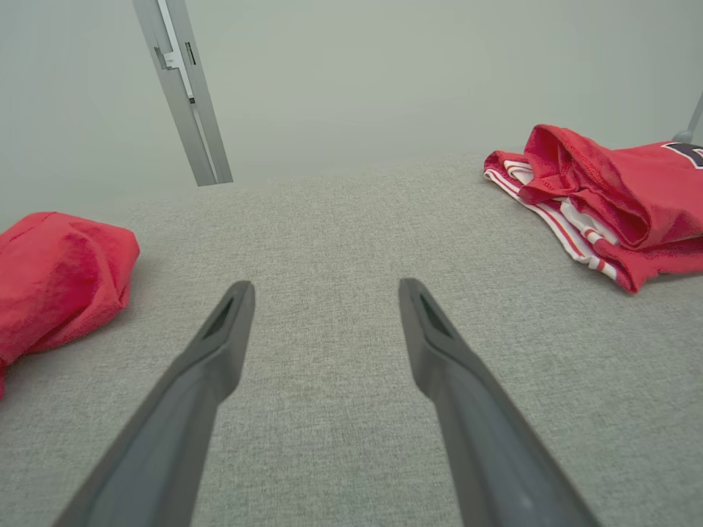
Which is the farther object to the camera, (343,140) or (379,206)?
(343,140)

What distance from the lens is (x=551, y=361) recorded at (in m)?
0.201

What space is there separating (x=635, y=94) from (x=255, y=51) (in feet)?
2.373

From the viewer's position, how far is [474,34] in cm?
63.6

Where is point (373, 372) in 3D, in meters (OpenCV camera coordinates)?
(0.011, 0.059, 0.196)

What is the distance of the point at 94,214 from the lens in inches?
14.66

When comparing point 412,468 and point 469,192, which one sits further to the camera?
point 469,192

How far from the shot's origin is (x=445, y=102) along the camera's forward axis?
0.698 meters

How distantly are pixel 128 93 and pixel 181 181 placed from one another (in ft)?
0.604

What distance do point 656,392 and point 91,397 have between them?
0.964 feet

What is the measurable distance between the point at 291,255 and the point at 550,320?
0.574 ft

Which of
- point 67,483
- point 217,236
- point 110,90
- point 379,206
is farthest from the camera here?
point 110,90

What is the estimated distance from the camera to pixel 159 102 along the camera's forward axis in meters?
0.628

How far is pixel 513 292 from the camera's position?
239 millimetres

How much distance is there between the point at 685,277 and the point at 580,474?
6.60 inches

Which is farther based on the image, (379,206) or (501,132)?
(501,132)

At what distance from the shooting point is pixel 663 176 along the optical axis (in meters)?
0.269

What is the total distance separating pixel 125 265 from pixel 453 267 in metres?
0.220

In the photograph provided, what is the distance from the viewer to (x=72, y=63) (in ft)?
1.870

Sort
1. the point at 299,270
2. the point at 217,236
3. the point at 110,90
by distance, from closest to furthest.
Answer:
1. the point at 299,270
2. the point at 217,236
3. the point at 110,90

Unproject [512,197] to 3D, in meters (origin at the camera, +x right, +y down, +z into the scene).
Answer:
(0.142, -0.059, 0.337)

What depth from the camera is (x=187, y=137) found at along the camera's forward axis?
675 millimetres

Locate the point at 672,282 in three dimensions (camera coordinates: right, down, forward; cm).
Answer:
(20.2, 1.2, 24.4)
